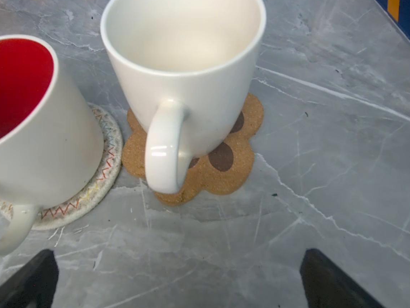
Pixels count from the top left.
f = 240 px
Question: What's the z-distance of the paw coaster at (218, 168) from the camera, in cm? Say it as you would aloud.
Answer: Nineteen centimetres.

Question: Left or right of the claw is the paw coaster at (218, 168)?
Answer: Right.

